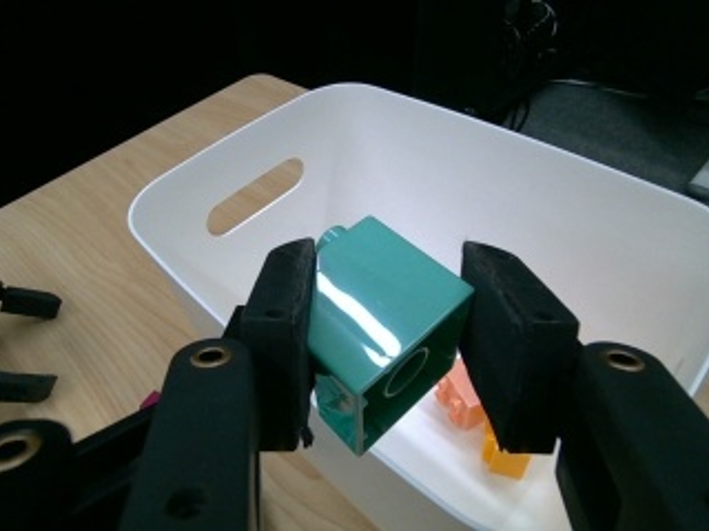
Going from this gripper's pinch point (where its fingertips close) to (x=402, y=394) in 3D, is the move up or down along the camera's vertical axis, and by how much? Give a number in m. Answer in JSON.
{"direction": "down", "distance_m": 0.019}

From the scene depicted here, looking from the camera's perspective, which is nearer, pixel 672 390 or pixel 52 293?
pixel 672 390

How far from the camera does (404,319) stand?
0.299 feet

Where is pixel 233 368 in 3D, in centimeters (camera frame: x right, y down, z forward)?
(-1.7, 1.5, 6.8)

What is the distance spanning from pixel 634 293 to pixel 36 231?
1.743ft

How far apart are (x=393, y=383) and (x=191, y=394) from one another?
0.04 metres

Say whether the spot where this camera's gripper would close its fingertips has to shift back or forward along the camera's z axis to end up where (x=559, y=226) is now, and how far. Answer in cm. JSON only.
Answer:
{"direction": "forward", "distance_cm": 16.0}

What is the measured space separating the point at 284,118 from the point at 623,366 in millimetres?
279

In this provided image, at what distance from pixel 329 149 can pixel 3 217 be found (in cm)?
39.4

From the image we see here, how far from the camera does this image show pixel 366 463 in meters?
0.17

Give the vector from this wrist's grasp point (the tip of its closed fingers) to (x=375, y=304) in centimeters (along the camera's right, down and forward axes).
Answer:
(-0.3, 0.1, -1.9)

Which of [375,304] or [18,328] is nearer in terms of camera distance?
[375,304]

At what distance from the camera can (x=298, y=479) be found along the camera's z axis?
294 millimetres

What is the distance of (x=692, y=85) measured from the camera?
1.32 meters

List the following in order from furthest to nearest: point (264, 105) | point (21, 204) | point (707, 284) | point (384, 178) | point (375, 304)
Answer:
1. point (264, 105)
2. point (21, 204)
3. point (384, 178)
4. point (707, 284)
5. point (375, 304)

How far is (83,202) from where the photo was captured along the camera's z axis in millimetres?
513

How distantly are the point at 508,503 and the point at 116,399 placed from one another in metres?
0.27

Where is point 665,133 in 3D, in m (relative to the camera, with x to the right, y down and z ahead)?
(1.007, -0.427, 1.558)

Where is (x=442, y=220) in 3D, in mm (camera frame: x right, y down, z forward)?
(61, -32, 338)

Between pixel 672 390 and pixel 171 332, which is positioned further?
pixel 171 332

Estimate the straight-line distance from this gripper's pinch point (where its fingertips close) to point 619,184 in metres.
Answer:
0.18

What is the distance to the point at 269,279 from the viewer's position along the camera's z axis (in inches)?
3.42

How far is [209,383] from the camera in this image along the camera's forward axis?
0.07m

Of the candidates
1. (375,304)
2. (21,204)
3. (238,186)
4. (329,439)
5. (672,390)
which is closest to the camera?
(672,390)

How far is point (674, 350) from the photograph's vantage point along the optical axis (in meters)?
0.24

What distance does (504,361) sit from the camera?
3.19 inches

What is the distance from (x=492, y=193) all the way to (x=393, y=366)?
231 millimetres
